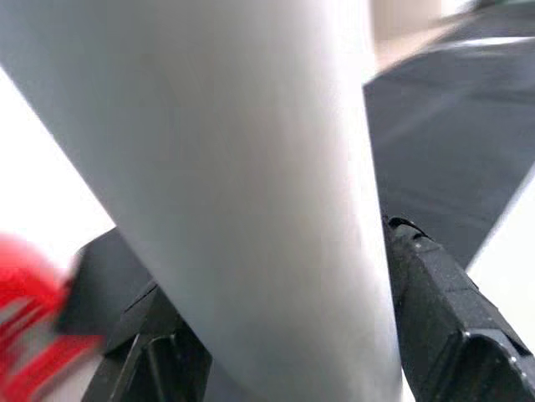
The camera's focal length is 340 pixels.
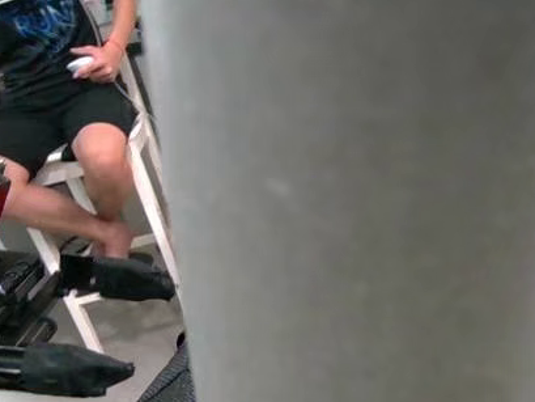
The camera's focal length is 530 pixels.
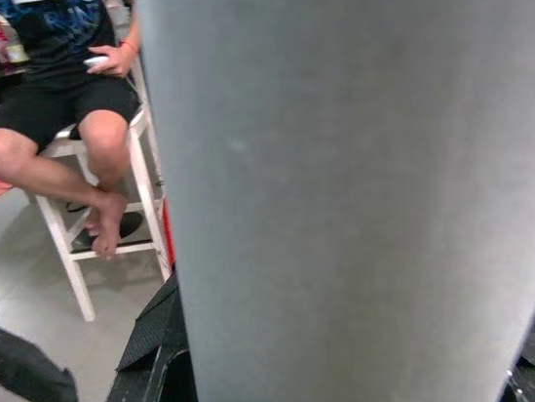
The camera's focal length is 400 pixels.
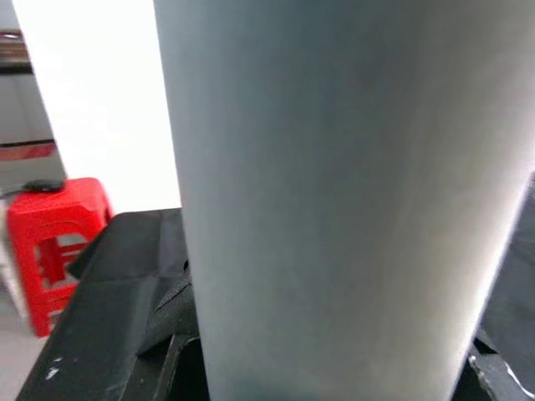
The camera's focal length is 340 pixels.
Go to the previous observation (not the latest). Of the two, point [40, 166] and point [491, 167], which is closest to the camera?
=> Point [491, 167].
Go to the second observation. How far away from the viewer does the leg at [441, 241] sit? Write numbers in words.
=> Five centimetres.
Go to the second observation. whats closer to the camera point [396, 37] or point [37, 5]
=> Point [396, 37].
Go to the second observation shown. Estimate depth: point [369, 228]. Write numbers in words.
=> Five centimetres.
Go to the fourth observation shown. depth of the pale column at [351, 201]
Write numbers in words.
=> Five centimetres.
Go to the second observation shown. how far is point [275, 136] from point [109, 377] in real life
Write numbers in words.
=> Twenty-seven centimetres.
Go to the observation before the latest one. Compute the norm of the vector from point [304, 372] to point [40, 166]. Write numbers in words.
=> One hundred twenty-three centimetres.
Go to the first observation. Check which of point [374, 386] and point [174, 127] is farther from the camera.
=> Point [374, 386].
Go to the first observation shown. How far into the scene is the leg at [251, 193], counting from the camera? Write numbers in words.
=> Five centimetres.
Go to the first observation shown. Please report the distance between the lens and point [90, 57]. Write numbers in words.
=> Four centimetres.
